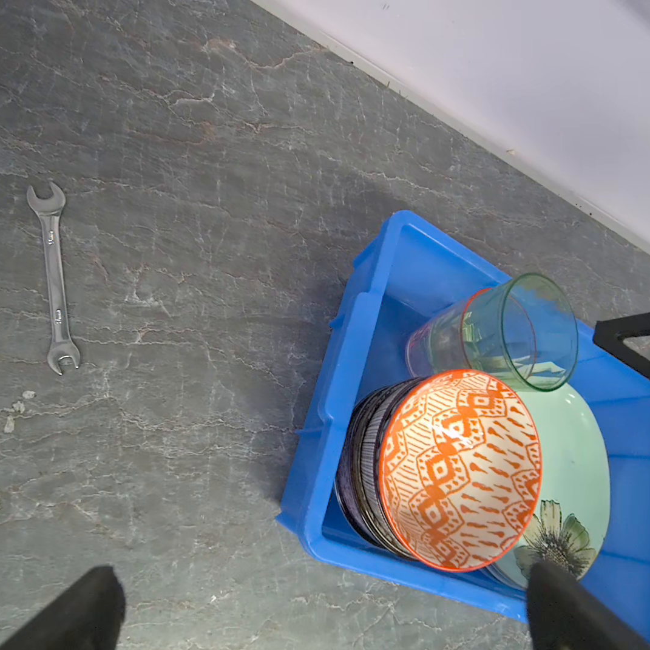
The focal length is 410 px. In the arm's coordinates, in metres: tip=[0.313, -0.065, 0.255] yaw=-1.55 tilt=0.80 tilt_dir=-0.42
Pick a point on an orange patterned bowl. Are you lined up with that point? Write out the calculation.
Orange patterned bowl: at (459, 451)
Where the gripper would land if it went straight down: (180, 505)
Error right in the image ≈ 0.187 m
Error up in the image ≈ 0.037 m
Image right, in the arm's axes = (cos(yaw), sin(yaw)) = (cos(-1.55), sin(-1.55)) = (0.021, -1.000)
Image up, in the arm's axes = (-sin(yaw), cos(yaw)) = (1.000, 0.021)
Move = error right × image right + error up × image up = 0.187 × (0.021, -1.000) + 0.037 × (1.000, 0.021) = (0.041, -0.186) m
New position = tip + move = (0.313, -0.065) + (0.041, -0.186) = (0.354, -0.251) m
Length of the move = √(0.041² + (-0.186)²) = 0.190 m
Lined up (within 0.02 m)? 0.190 ≥ 0.02, so no
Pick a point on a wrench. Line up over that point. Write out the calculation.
Wrench: at (62, 350)
Where the gripper would land if it went straight down: (180, 505)
Error right in the image ≈ -0.090 m
Error up in the image ≈ 0.103 m
Image right, in the arm's axes = (cos(yaw), sin(yaw)) = (cos(-1.55), sin(-1.55)) = (0.021, -1.000)
Image up, in the arm's axes = (-sin(yaw), cos(yaw)) = (1.000, 0.021)
Move = error right × image right + error up × image up = -0.090 × (0.021, -1.000) + 0.103 × (1.000, 0.021) = (0.101, 0.092) m
New position = tip + move = (0.313, -0.065) + (0.101, 0.092) = (0.414, 0.027) m
Length of the move = √(0.101² + 0.092²) = 0.137 m
Lined up before the move (within 0.02 m)? 0.137 ≥ 0.02, so no
